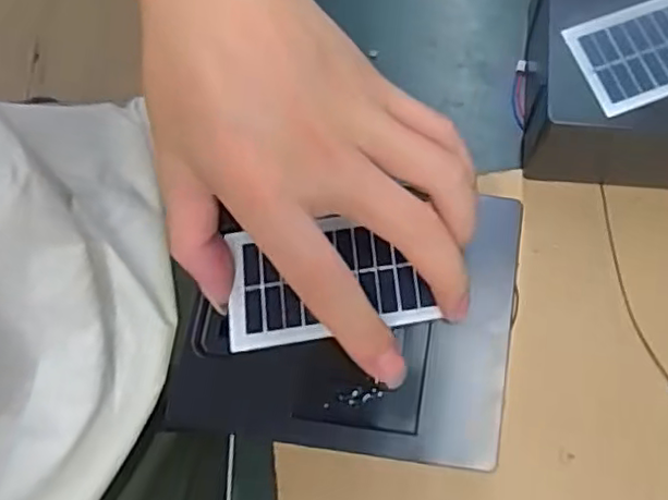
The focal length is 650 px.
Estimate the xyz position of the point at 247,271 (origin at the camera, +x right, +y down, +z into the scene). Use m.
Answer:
(-0.035, 0.008, 0.296)

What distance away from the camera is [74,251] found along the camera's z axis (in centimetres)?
45.2

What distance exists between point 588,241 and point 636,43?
0.378 feet

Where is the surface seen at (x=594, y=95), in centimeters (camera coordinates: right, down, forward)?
(12.5, -7.4, 28.7)

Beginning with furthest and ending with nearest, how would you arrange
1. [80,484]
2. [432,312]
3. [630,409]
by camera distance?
[80,484], [630,409], [432,312]

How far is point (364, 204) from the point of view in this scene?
234 mm

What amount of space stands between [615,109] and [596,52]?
31mm

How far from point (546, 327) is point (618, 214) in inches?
3.02

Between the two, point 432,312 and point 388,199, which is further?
point 432,312

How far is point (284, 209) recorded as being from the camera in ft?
0.76

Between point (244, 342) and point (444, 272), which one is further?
point (244, 342)

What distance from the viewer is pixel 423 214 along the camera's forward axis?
0.785ft

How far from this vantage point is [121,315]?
51.5 cm

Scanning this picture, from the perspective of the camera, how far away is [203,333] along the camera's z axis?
0.970 ft

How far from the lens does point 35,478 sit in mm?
508

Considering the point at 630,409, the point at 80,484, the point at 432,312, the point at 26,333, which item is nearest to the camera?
the point at 432,312

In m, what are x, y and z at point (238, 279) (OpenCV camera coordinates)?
(-0.039, 0.011, 0.296)

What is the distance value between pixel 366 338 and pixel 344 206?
0.05 meters

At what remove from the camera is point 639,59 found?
0.940 feet

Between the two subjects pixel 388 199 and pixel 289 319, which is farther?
pixel 289 319

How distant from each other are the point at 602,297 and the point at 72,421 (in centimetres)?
36.9

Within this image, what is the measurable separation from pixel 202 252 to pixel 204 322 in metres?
0.03

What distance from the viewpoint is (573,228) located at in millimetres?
352
